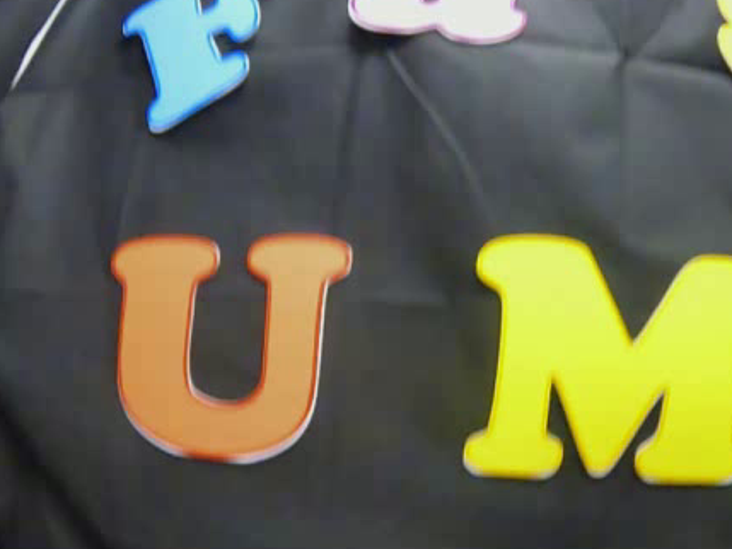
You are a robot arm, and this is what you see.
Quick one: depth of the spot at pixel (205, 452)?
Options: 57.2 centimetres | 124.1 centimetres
57.2 centimetres
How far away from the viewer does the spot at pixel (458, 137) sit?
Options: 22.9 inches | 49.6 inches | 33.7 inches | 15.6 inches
22.9 inches
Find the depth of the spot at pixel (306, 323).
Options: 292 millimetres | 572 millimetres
572 millimetres
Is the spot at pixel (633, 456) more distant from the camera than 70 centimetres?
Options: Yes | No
No
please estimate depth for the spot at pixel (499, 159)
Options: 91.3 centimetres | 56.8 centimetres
56.8 centimetres
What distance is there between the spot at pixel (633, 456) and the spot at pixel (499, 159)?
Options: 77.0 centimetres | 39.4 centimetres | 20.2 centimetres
39.4 centimetres
